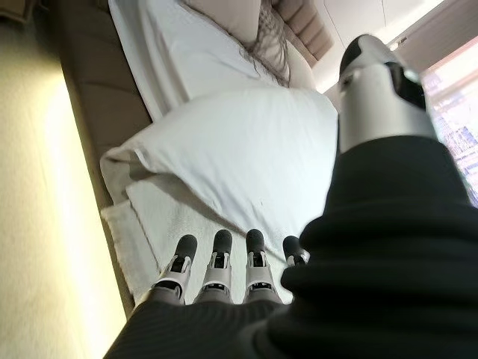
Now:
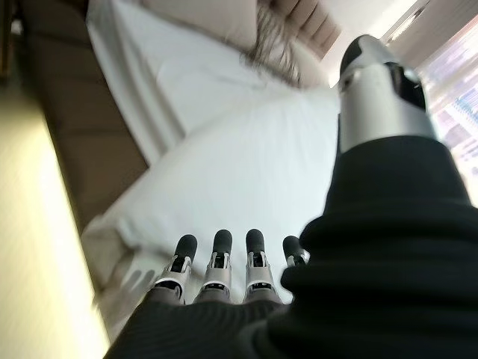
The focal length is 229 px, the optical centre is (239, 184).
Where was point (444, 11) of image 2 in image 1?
[423, 43]
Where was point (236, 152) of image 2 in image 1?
[230, 118]
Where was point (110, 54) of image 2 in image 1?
[127, 21]
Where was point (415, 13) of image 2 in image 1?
[398, 42]
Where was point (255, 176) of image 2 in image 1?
[243, 138]
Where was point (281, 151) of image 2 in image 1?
[265, 126]
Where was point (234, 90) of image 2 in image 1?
[232, 75]
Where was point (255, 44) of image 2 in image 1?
[255, 39]
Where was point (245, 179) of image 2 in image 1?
[235, 138]
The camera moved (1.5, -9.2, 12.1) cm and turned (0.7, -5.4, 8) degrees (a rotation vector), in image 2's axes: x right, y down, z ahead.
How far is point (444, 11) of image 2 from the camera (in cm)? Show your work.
In image 1: (423, 43)
Lens distortion: small
Without the rotation = (423, 43) rotated by (-0.7, 5.4, -8) degrees = (436, 8)
Disparity in x = 436 - 444 = -8 px, too small to triangulate
Depth by eye ~ 191.7 cm
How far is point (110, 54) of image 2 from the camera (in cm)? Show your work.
In image 1: (127, 21)
Lens distortion: small
Without the rotation = (127, 21) rotated by (-0.7, 5.4, -8) degrees = (133, 47)
Disparity in x = 133 - 110 = 23 px
Pixels from centre = 133 - 239 = -106 px
Depth = (focal length * move right - pixels from centre * move ahead) / disparity = (229 * 1.5 - (-106) * 12.1) / 23 = (343.5 - (-1282.6)) / 23 = 1626.1 / 23 = 70.7 cm
